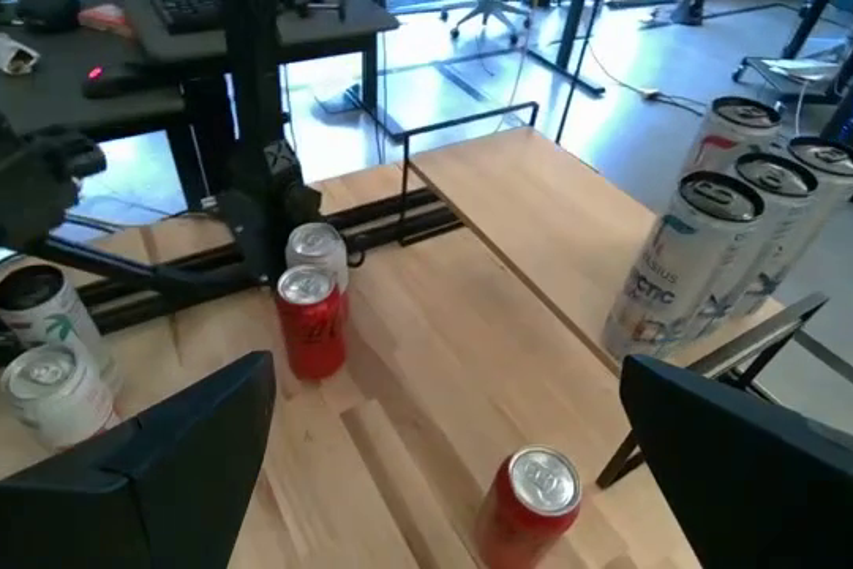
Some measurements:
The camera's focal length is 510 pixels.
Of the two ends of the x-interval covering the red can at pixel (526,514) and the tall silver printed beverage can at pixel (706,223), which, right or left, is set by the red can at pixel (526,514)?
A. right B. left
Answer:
B
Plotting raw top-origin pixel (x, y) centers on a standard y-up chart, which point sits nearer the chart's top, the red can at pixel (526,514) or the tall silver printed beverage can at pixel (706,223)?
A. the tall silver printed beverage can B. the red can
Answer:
B
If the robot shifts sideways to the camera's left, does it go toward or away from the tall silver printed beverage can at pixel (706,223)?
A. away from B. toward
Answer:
A
